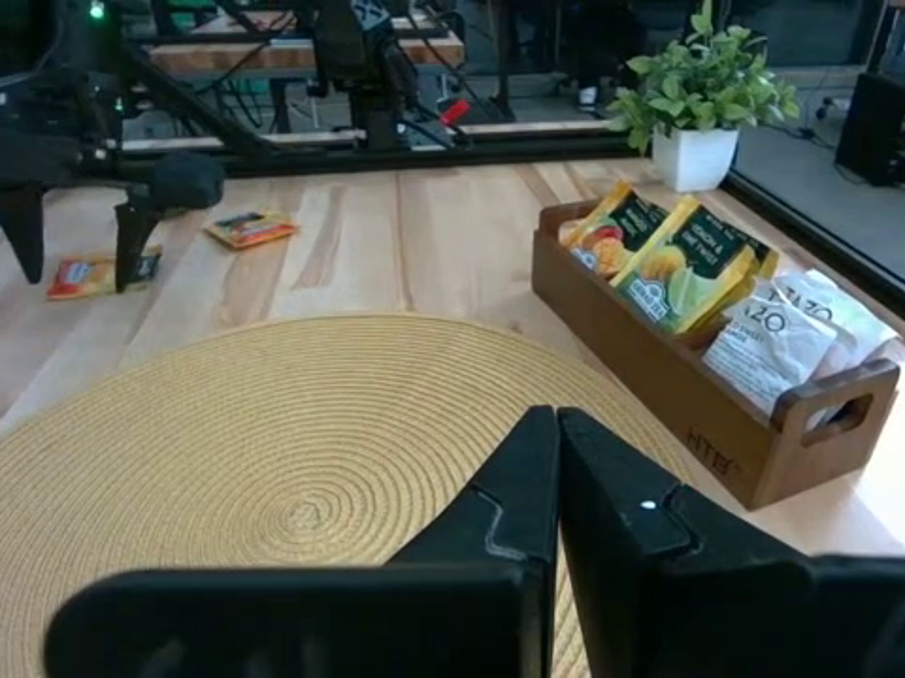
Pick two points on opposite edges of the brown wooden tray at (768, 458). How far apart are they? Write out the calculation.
Actual span ≈ 24.9 cm
Edges: (533, 279), (866, 460)
Apparent span = √((866 − 533)² + (460 − 279)²) = 379 px
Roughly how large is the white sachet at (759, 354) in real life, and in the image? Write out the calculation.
Actual span ≈ 4.7 cm
Edges: (735, 387), (794, 309)
Apparent span = √((794 − 735)² + (387 − 309)²) = 98 px
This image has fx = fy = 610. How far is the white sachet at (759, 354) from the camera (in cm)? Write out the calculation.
Depth = focal length × actual span / apparent span = 610 × 4.7 / 98 = 29.3 cm
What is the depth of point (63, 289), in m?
0.47
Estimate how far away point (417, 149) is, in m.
0.73
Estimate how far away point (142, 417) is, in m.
0.34
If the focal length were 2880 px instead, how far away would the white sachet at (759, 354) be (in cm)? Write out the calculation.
Depth = focal length × actual span / apparent span = 2880 × 4.7 / 98 = 138.1 cm
